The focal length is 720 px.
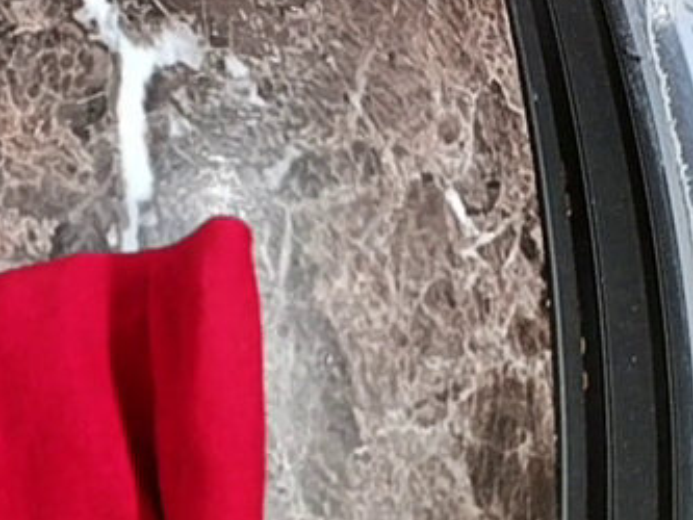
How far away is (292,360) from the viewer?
12.6 cm

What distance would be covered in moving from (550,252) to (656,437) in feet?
0.193

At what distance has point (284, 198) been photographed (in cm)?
13.3

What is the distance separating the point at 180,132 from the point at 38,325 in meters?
0.047

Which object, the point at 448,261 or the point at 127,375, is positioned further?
the point at 448,261

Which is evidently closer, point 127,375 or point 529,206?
point 127,375

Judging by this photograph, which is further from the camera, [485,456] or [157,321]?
[485,456]

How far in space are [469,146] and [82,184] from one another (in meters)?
0.089

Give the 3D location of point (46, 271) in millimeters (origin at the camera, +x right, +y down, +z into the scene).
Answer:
(-45, 2, 100)

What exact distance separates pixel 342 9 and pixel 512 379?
0.089m

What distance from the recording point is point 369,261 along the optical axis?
0.458 ft

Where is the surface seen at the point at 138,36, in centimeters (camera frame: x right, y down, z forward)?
(-3.8, -4.2, 12.6)

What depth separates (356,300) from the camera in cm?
13.6

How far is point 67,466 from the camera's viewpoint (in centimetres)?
9.0

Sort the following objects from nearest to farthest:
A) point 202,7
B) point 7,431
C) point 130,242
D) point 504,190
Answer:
point 7,431 < point 130,242 < point 202,7 < point 504,190

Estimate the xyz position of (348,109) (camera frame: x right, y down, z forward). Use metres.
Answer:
(0.001, -0.031, 0.147)

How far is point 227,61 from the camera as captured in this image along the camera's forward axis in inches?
5.31

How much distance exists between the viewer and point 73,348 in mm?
96

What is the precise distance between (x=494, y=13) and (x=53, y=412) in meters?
0.150

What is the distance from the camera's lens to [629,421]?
0.170m

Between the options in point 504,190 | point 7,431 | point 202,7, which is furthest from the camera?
point 504,190

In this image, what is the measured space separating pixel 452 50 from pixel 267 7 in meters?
0.050

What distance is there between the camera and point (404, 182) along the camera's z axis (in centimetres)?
15.0
